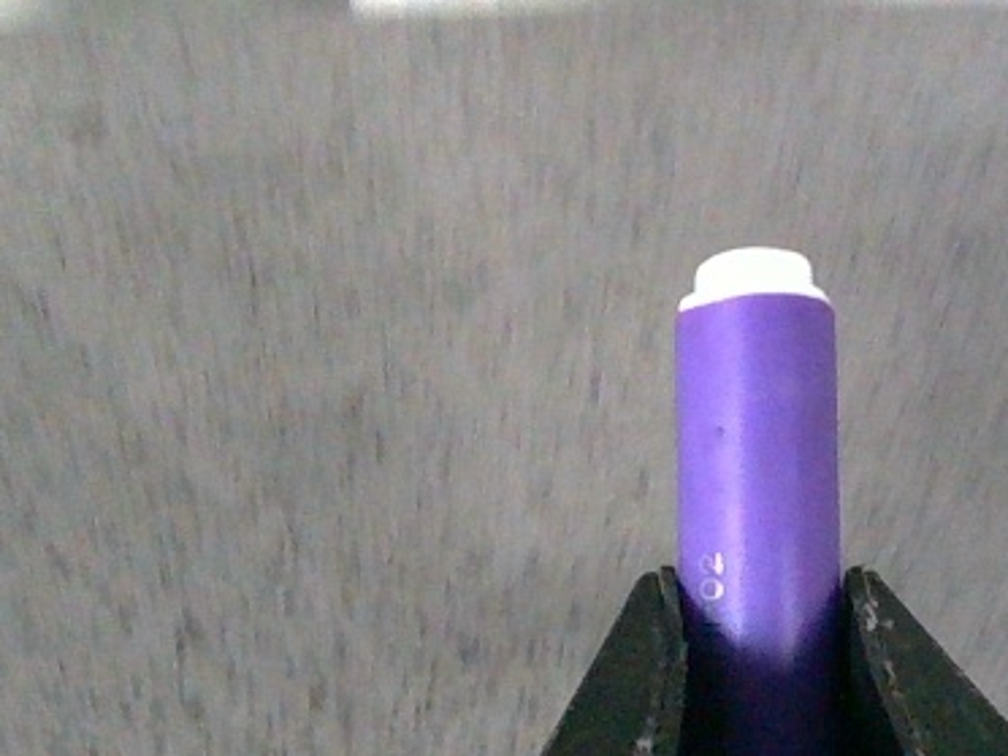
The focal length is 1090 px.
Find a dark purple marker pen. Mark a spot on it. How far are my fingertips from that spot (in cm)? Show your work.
Where the fingertips would meet: at (745, 618), depth ≈ 10.2 cm
Dark purple marker pen: at (754, 331), depth ≈ 9.4 cm
Forward = object depth − fingertip depth = 9.4 − 10.2 = -0.8 cm
Right of the fingertips ≈ 0.0 cm
Down from the fingertips ≈ -2.6 cm
Total distance = √(forward² + right² + down²) = √((-0.8)² + 0.0² + (-2.6)²) = 2.7 cm
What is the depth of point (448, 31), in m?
0.295
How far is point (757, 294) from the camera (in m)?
0.095
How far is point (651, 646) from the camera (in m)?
0.086
